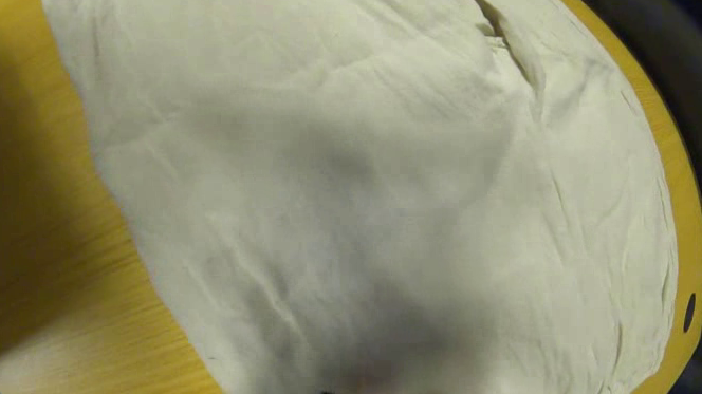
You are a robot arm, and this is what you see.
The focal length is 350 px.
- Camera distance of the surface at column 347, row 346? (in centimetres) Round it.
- 13 cm
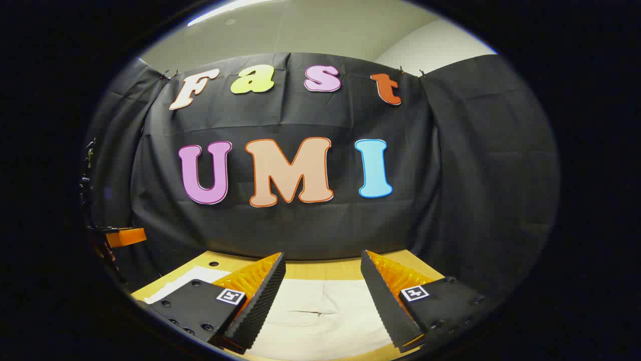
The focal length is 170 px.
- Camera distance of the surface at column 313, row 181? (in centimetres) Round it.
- 60 cm
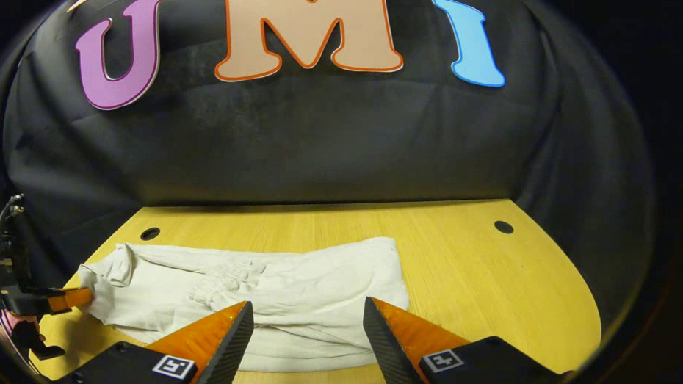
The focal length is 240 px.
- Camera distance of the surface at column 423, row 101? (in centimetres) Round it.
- 45 cm
